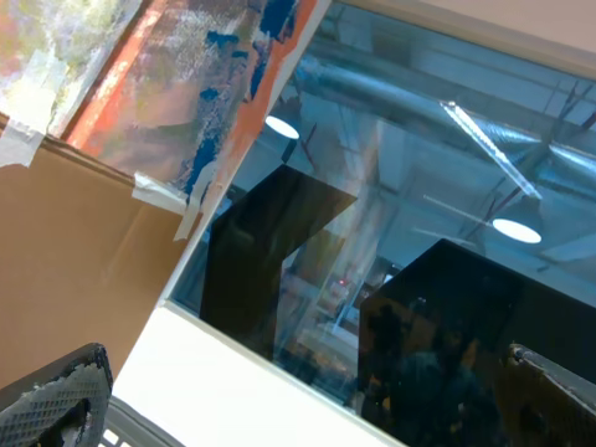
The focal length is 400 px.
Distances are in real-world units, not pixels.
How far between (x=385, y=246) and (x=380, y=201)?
0.10 meters

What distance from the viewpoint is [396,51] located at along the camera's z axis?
995mm

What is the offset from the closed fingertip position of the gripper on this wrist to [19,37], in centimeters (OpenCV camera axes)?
(-31.6, -24.4, 35.9)

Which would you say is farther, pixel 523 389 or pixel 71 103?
pixel 71 103

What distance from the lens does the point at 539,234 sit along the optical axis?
0.86 meters

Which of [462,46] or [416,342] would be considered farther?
[462,46]

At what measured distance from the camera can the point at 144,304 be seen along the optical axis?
2.971ft

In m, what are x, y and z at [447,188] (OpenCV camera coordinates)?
(0.340, -0.080, 0.913)

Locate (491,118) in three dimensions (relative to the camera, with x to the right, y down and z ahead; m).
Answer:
(0.446, -0.242, 0.924)

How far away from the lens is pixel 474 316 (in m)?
0.86

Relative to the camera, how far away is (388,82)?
98.5 cm

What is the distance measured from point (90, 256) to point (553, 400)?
0.74 m

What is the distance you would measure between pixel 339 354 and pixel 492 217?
45.3 centimetres

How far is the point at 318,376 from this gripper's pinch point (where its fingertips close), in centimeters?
85.5

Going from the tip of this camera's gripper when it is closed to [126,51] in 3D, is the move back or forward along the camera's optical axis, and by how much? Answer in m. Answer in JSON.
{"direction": "forward", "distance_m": 0.489}

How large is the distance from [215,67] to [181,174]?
220 millimetres

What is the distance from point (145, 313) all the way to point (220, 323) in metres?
0.17

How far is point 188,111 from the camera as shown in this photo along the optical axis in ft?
2.48

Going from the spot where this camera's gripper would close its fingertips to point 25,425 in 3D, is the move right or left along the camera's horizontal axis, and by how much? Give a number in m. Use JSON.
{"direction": "left", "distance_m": 0.048}

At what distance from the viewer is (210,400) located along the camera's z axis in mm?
889

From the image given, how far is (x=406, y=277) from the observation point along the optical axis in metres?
0.90

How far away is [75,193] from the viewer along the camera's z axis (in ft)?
1.99

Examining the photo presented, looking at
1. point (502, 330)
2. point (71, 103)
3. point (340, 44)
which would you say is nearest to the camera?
point (71, 103)

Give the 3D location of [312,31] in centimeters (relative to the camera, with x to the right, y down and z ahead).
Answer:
(3.7, -49.2, 103.2)

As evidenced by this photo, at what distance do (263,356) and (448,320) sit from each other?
41.8 cm

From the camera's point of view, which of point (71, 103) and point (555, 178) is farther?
point (555, 178)

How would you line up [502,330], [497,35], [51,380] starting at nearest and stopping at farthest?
[51,380] < [502,330] < [497,35]
